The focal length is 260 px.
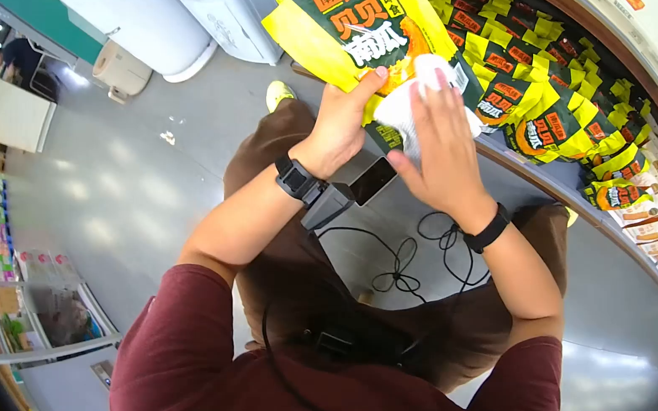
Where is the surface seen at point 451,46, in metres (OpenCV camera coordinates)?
(0.155, -0.195, 0.252)

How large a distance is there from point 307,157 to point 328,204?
0.060 m

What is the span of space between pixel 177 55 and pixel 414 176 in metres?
1.204

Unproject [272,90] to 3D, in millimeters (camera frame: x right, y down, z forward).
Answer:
(-190, -379, 783)

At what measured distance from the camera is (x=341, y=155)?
30.0cm

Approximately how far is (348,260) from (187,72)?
1018 mm

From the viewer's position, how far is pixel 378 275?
742 millimetres

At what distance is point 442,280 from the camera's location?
71.3 centimetres

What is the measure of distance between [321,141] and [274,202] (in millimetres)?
89

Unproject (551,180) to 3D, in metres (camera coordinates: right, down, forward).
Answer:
(0.643, -0.049, 0.540)

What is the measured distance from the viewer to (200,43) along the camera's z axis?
0.869m

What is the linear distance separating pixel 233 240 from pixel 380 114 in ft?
0.746

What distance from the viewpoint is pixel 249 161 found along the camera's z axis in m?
0.385

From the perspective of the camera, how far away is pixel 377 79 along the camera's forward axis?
0.252 metres

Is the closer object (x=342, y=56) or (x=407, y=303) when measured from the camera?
(x=342, y=56)

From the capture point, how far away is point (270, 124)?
0.527 metres

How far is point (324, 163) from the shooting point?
297 millimetres

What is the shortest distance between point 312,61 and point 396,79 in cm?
10.0

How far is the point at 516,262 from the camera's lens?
0.253 meters
